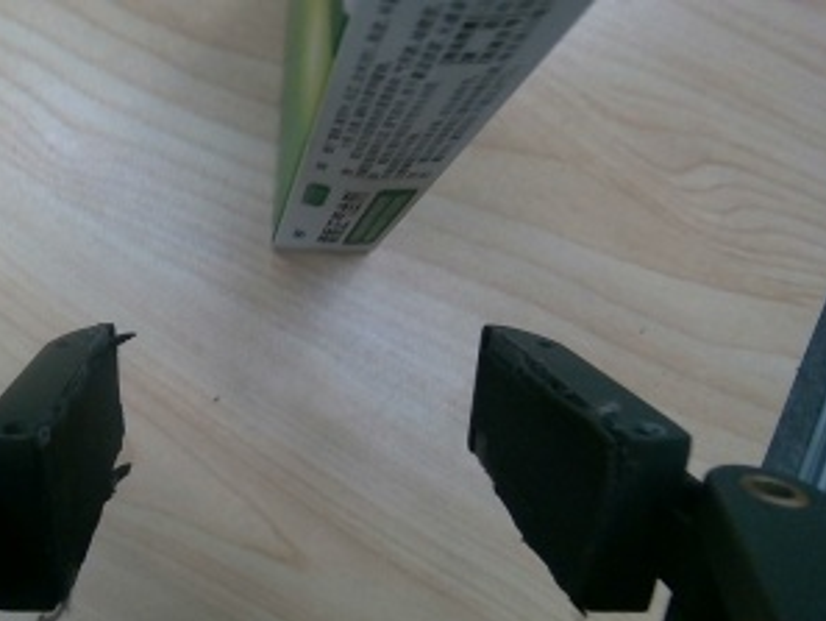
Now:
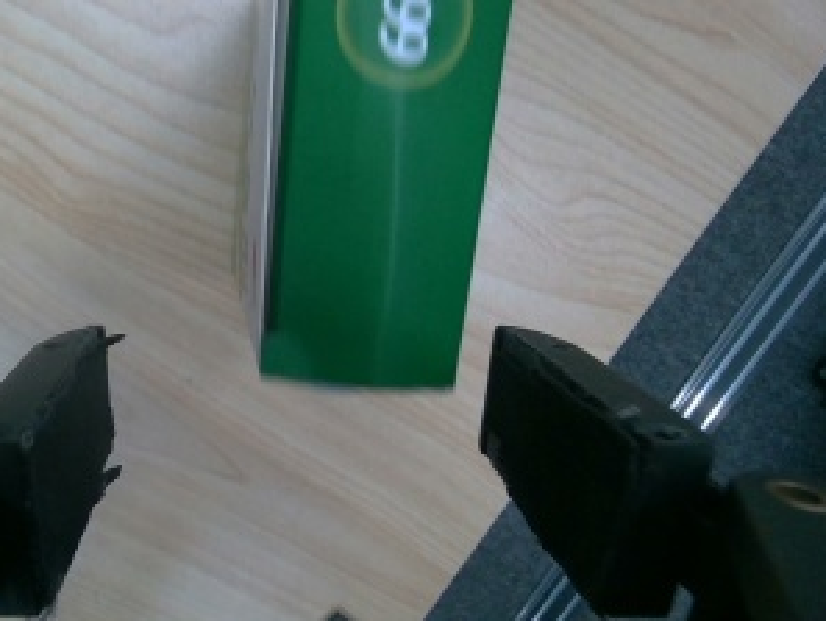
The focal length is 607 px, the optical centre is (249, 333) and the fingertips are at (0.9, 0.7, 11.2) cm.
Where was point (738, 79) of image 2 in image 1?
out of view
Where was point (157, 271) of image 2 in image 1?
[176, 248]
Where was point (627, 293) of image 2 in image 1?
[791, 282]
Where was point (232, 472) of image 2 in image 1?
[277, 544]
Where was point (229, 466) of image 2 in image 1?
[273, 534]
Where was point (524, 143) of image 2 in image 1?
[617, 103]
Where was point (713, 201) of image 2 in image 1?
out of view
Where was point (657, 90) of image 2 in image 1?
[757, 48]
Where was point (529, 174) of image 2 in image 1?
[633, 138]
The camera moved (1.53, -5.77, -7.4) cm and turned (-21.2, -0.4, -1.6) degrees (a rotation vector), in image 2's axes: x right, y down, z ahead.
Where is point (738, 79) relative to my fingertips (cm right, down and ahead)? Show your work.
Match in image 1: out of view, so can't triangulate
Depth ≈ 21.8 cm
Right of the camera ≈ 17.8 cm
Down from the camera ≈ -9.2 cm
Offset = (right, down, depth) − fingertips = (17.8, -9.2, 21.8) − (0.9, 0.7, 11.2) = (16.9, -9.9, 10.6) cm
Is that point where the fingertips would close? no
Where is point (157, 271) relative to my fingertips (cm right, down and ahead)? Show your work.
Match in image 1: (176, 248)
Lens distortion: small
Without the rotation = (176, 248) rotated by (21.2, 0.4, 1.6) degrees = (177, -8)
Disparity in y = -8 − 271 = -279 px
Pixels from centre = -8 − 333 = -341 px
Depth = (focal length × move down − pixels from centre × move ahead) ÷ disparity = (607 × (-5.77) − (-341) × (-7.4)) ÷ (-279) = (-3502.39 − 2523.4) ÷ (-279) = -6025.79 ÷ (-279) = 21.6 cm
Right of the camera = (x − centre x) × depth ÷ focal length = (157 − 249) × 21.6 ÷ 607 = -3.3 cm
Down from the camera = (y − centre y) × depth ÷ focal length = (271 − 333) × 21.6 ÷ 607 = -2.2 cm
Offset = (right, down, depth) − fingertips = (-3.3, -2.2, 21.6) − (0.9, 0.7, 11.2) = (-4.2, -2.9, 10.4) cm
Is that point where the fingertips would close? no
